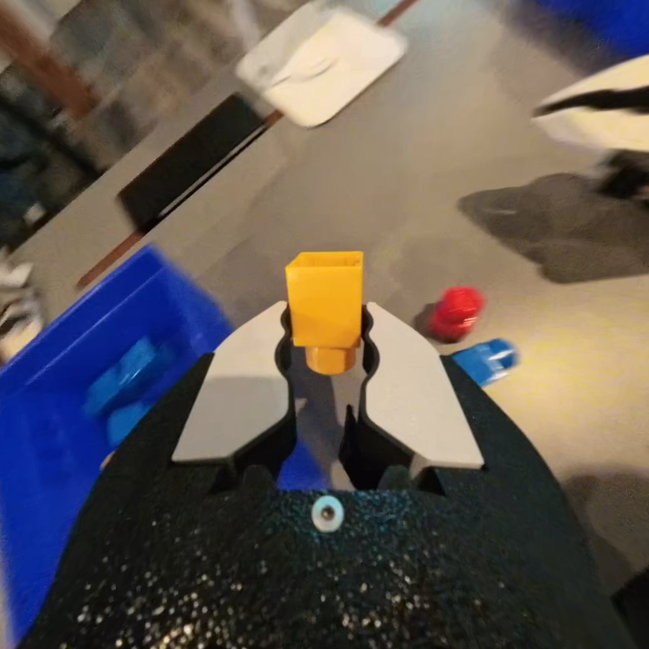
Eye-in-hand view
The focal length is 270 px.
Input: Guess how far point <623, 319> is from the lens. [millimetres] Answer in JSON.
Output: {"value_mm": 229}
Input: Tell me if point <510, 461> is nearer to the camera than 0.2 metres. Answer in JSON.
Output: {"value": true}
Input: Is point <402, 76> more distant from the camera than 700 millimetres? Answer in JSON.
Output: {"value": false}
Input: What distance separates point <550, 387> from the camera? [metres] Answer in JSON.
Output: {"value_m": 0.229}
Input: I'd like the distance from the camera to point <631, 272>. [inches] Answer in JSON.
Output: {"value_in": 9.3}
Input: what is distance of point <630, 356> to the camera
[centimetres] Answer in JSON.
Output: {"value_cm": 22.1}
